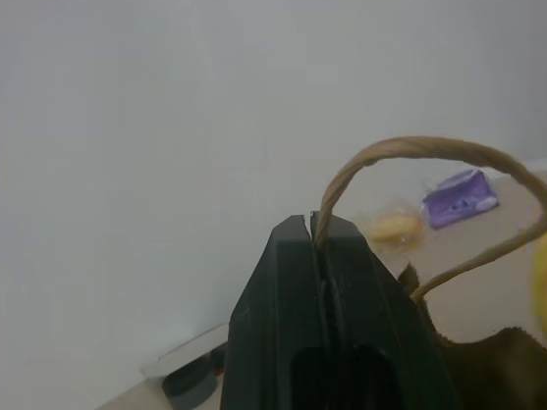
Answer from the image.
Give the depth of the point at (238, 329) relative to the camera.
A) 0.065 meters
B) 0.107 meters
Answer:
A
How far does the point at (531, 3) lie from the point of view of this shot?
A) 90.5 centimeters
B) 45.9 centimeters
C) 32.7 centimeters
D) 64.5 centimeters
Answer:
A
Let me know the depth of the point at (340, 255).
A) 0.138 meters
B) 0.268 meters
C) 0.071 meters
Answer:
C
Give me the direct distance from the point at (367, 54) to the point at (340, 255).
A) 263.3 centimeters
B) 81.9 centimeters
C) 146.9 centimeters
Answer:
B
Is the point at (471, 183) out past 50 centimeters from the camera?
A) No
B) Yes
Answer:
B
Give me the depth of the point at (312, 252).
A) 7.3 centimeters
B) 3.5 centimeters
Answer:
A
